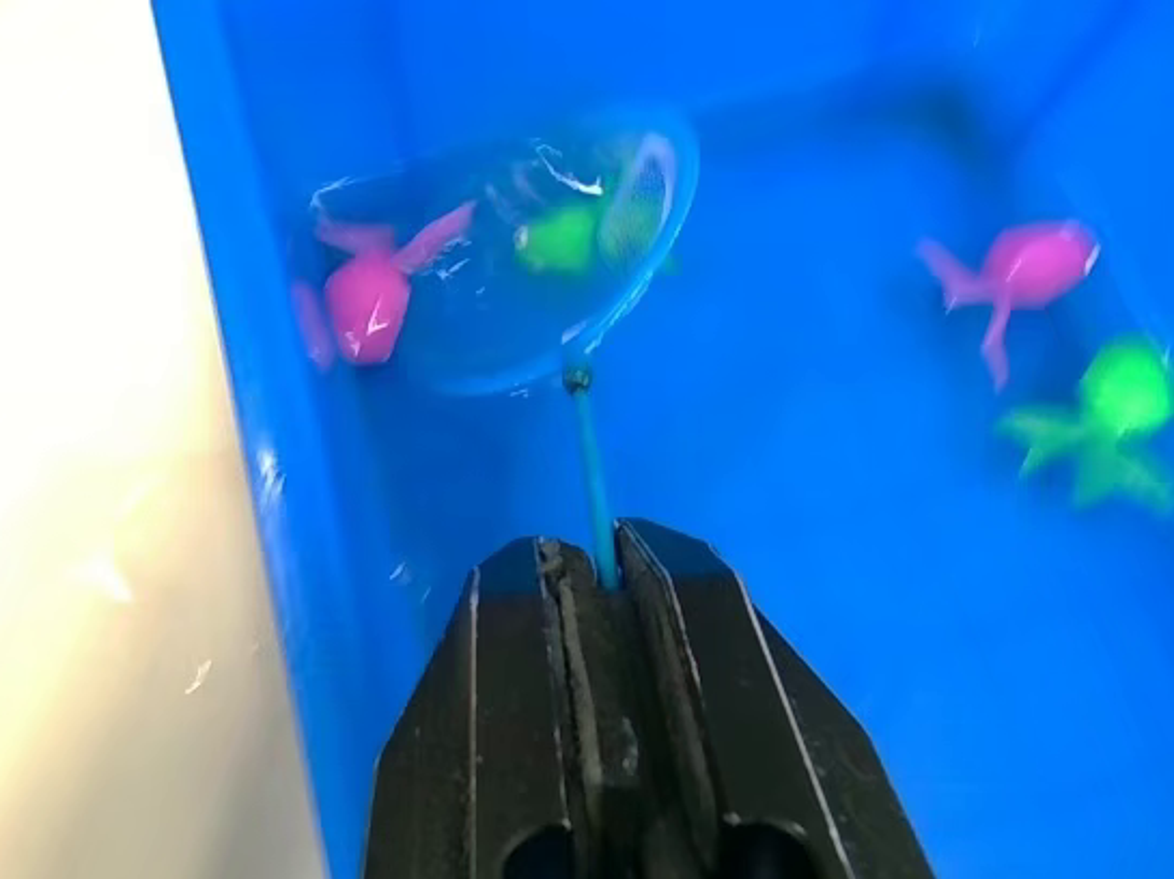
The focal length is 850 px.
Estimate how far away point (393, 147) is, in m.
0.188
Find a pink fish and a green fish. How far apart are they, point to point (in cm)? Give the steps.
Pink fish: pixel (1037, 259), depth ≈ 18.4 cm
Green fish: pixel (1127, 399), depth ≈ 17.5 cm
Offset across the image ≈ 3.5 cm
Depth offset = 18.4 − 17.5 = 0.9 cm
Total distance = √(offset across the image² + depth offset²) = √(3.5² + 0.9²) = 3.6 cm
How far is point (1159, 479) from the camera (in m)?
0.178
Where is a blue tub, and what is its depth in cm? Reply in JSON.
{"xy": [793, 397], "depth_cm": 18.4}
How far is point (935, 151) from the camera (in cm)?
20.3
